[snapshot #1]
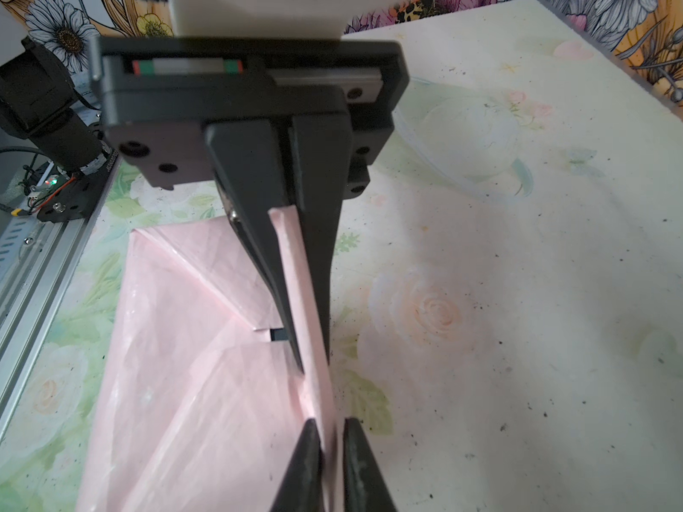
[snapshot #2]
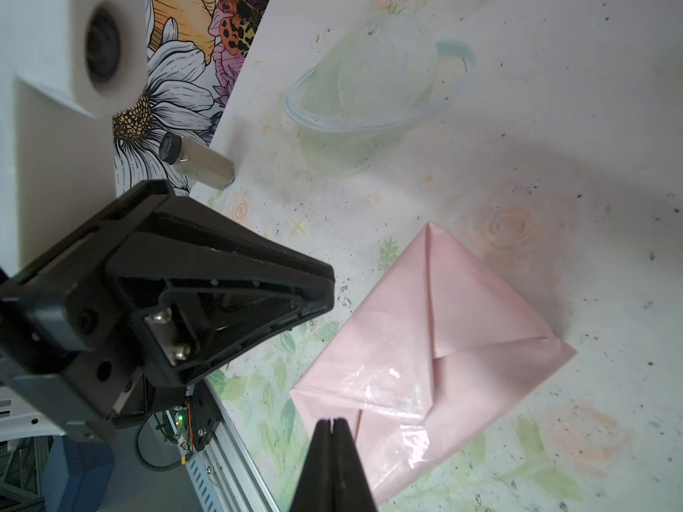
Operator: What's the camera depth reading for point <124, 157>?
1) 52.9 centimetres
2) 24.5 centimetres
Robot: 1
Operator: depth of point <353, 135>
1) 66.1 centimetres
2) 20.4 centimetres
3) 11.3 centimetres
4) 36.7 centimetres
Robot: 4
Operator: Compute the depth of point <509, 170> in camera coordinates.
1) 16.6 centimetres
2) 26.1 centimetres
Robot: 2
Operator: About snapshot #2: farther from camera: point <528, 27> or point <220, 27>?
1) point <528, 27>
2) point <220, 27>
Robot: 2
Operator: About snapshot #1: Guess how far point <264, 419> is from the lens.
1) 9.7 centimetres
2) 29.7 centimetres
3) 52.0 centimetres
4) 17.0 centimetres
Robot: 1
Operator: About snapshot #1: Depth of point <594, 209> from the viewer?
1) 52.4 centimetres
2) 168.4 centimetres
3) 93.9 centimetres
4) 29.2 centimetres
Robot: 4
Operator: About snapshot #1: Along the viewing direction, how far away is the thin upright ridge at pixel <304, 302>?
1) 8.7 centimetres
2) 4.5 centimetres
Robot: 1
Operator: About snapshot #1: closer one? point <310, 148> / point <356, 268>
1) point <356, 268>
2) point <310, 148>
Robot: 2
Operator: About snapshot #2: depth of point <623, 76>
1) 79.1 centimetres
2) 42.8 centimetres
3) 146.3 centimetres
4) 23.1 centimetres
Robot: 4
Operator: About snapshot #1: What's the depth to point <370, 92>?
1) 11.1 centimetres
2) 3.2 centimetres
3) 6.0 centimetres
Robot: 1
